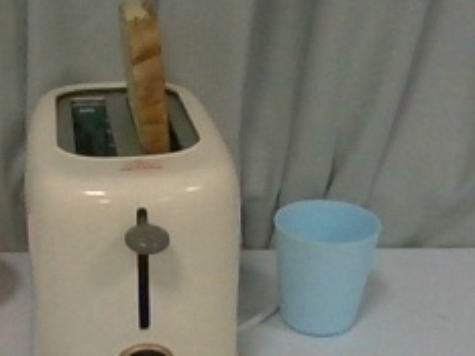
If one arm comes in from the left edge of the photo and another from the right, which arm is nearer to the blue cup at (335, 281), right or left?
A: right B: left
A

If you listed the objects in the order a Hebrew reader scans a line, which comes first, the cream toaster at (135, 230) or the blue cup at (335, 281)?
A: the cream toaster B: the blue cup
B

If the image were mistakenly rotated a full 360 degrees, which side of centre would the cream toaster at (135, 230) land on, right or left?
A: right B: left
B

